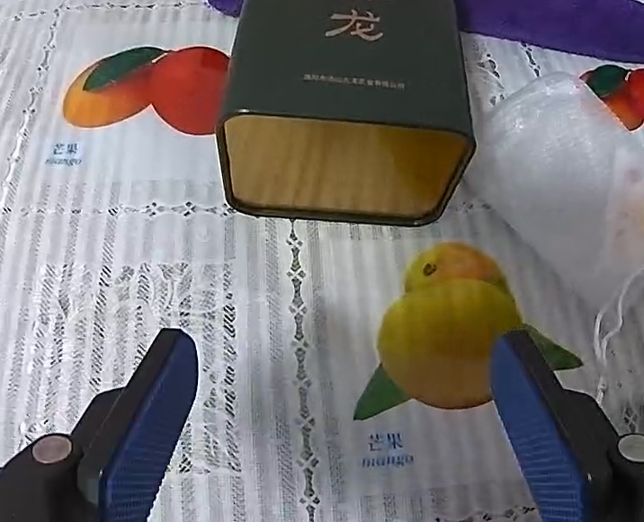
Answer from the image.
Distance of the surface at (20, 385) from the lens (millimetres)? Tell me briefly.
The depth of the surface at (20, 385) is 173 mm.

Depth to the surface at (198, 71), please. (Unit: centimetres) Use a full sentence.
Looking through the camera, the surface at (198, 71) is about 23.7 cm away.

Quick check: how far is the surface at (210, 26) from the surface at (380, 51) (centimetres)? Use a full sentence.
From the surface at (210, 26) to the surface at (380, 51) it is 12.2 cm.

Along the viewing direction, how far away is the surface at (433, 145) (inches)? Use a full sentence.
The surface at (433, 145) lies at roughly 6.5 in from the camera.

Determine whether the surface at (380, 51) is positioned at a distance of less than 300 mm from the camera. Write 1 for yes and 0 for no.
1

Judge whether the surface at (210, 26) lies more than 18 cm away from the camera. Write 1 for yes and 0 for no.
1

